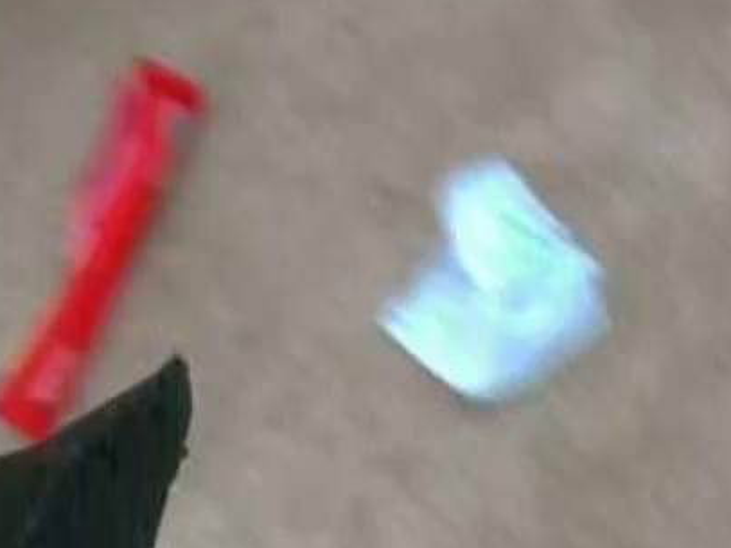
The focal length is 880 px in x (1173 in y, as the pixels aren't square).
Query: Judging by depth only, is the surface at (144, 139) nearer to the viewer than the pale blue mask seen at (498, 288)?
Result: No.
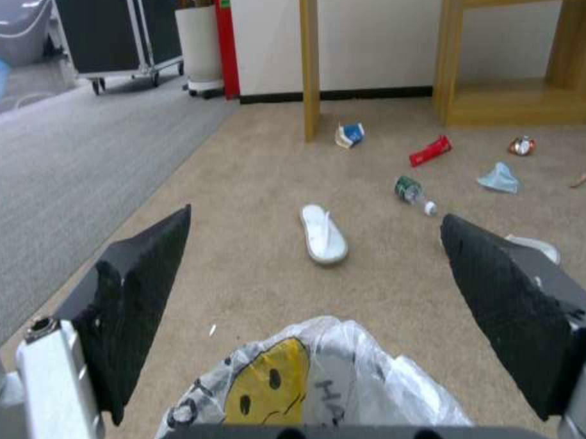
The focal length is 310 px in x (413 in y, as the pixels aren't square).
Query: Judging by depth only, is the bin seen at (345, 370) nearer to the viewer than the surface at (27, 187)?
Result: Yes.
